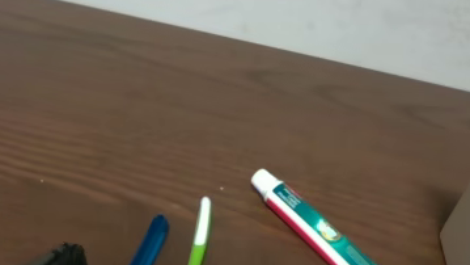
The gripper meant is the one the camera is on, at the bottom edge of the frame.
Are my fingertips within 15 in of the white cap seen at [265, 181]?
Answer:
Yes.
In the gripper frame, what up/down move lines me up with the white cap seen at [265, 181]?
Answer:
5.0 in down.
